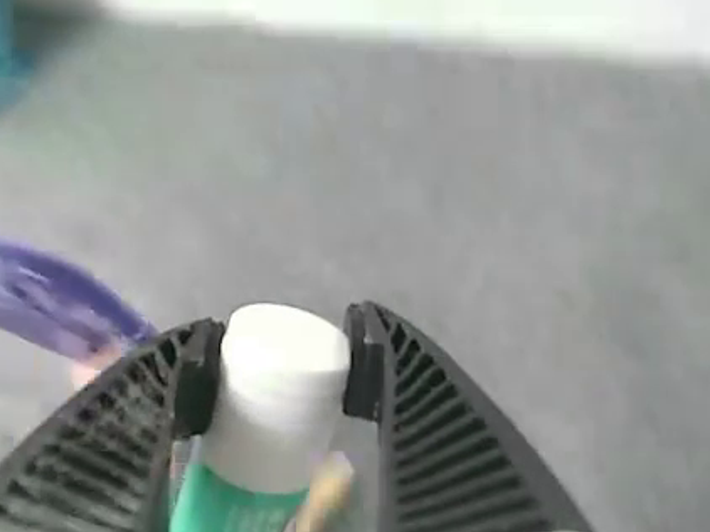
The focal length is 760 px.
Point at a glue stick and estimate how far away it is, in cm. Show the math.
Location: (285, 359)
Edges: (202, 437), (315, 469)
Apparent span = √((315 − 202)² + (469 − 437)²) = 117 px
True span ≈ 1.9 cm
Depth = focal length × true span ÷ apparent span = 760 × 1.9 ÷ 117 = 12.3 cm
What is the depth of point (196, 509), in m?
0.128
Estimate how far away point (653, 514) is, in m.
0.288
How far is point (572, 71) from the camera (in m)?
0.468
